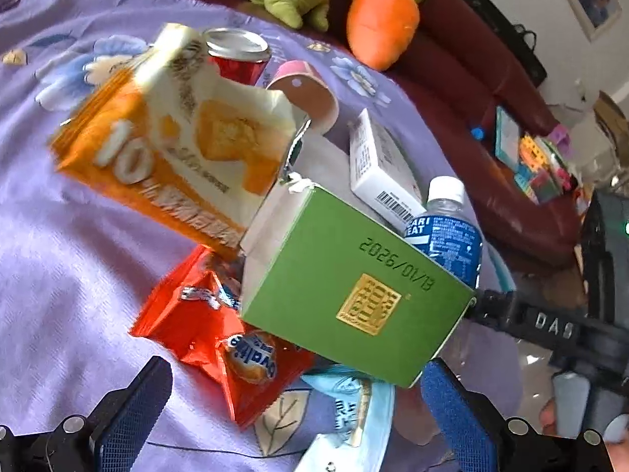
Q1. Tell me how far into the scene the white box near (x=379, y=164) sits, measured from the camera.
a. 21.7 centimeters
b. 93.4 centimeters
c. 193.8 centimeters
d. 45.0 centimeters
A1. a.

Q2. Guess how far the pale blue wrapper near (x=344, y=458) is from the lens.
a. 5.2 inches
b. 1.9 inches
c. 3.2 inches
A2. a.

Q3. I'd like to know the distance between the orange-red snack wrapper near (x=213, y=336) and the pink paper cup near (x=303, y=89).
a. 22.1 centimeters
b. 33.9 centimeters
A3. a.

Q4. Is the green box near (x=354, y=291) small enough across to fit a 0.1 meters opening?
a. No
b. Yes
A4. b.

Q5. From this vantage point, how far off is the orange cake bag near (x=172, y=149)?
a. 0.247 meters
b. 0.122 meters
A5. b.

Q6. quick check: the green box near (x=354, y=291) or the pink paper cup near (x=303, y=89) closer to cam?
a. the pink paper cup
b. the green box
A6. b.

